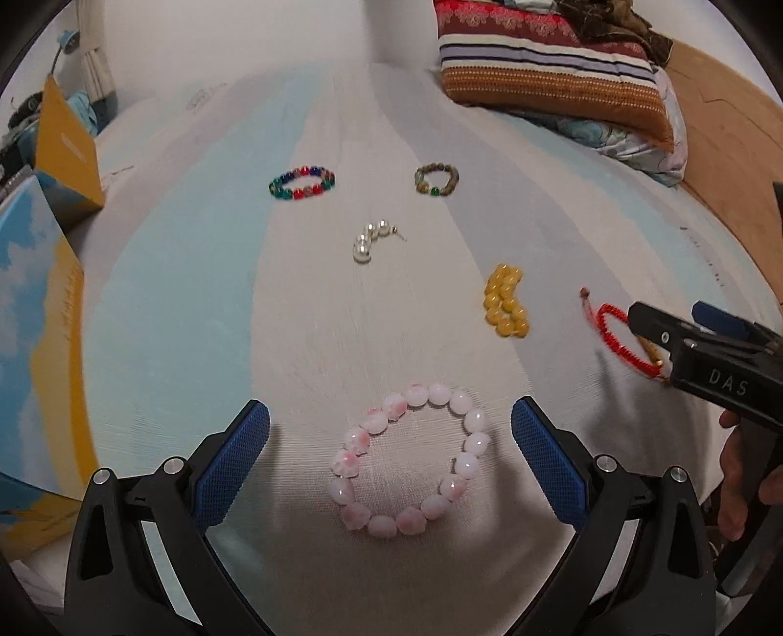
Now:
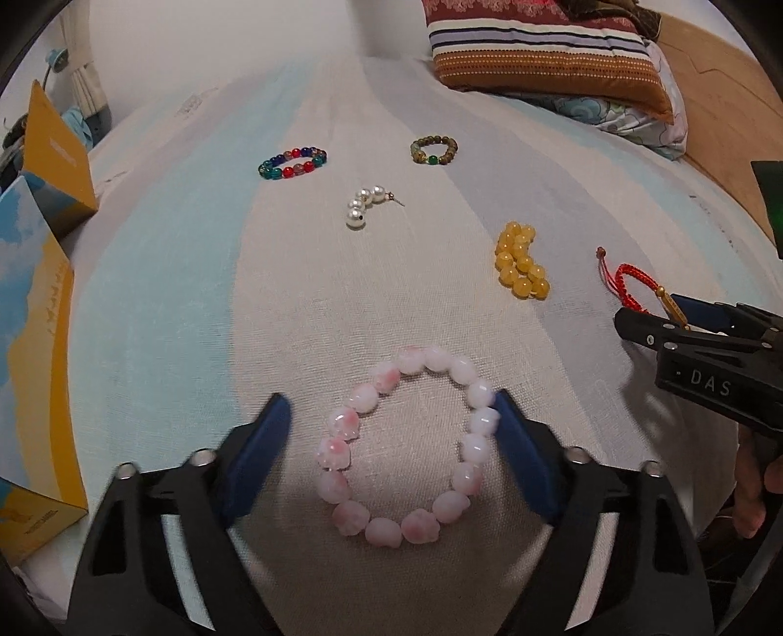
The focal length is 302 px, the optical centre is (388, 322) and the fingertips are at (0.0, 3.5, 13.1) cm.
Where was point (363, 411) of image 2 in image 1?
[374, 432]
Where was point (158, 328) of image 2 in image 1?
[180, 342]
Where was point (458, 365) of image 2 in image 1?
[457, 399]
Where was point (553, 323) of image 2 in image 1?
[529, 359]
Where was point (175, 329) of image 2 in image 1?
[197, 345]
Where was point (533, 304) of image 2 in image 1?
[514, 342]
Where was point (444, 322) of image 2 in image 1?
[436, 355]
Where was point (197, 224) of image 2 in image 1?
[211, 241]
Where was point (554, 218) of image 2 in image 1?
[542, 257]
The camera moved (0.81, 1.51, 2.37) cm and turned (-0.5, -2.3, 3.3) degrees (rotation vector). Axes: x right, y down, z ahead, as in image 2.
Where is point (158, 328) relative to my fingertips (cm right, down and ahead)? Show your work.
In image 1: (180, 342)
Lens distortion: too large to triangulate
Depth ≈ 13.0 cm
Right of the camera ≈ -12.6 cm
Down from the camera ≈ 0.3 cm
From the fingertips = (right, down, depth) - fingertips = (-12.6, 0.3, 13.0) - (0.0, 3.5, 13.1) = (-12.6, -3.2, -0.1) cm
Is that point where the fingertips would close? no
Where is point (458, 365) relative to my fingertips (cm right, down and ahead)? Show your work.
In image 1: (457, 399)
Lens distortion: too large to triangulate
Depth ≈ 12.0 cm
Right of the camera = (x - centre x) * depth / focal length = (458 - 388) * 12.0 / 302 = 2.8 cm
Down from the camera = (y - centre y) * depth / focal length = (365 - 322) * 12.0 / 302 = 1.7 cm
From the fingertips = (right, down, depth) - fingertips = (2.8, 1.7, 12.0) - (0.0, 3.5, 13.1) = (2.8, -1.8, -1.1) cm
Is that point where the fingertips would close? no
